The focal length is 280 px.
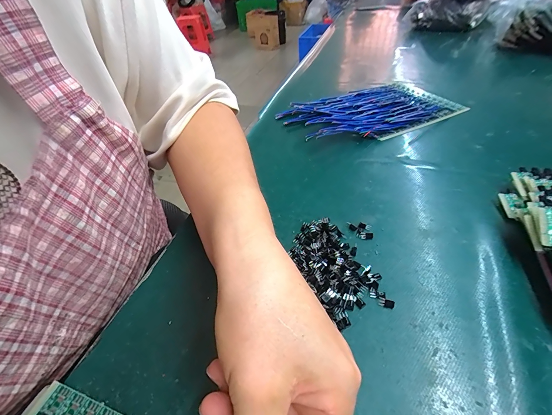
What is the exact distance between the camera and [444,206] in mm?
302

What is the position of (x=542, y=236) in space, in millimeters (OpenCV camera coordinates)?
(214, 23, 223)

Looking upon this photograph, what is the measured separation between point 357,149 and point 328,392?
1.087ft

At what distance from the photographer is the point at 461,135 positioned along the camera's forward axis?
0.410 m

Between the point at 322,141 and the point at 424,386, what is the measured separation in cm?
31.4

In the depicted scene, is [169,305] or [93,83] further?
[169,305]

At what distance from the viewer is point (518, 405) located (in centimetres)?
16.8

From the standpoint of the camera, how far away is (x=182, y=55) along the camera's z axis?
244mm

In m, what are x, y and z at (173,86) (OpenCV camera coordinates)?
(-0.090, -0.106, 0.244)

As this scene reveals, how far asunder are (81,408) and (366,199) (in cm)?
29.6

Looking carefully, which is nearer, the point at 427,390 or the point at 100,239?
the point at 427,390

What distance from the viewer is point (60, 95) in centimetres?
16.7

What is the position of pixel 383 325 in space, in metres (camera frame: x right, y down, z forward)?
(0.081, 0.089, 0.210)

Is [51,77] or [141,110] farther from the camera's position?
[141,110]

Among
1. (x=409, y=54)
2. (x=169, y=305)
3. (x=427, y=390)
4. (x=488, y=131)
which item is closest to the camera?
(x=427, y=390)

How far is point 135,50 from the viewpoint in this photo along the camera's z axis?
20.5 cm

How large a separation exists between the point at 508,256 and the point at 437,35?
1.056m

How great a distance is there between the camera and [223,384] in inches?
5.96

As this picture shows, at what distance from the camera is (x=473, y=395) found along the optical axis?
17.3cm

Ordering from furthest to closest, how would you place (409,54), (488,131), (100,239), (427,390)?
(409,54) > (488,131) > (100,239) > (427,390)

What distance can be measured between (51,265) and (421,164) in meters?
0.388

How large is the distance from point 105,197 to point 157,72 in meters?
0.108

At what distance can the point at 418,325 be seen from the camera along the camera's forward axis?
20.7cm
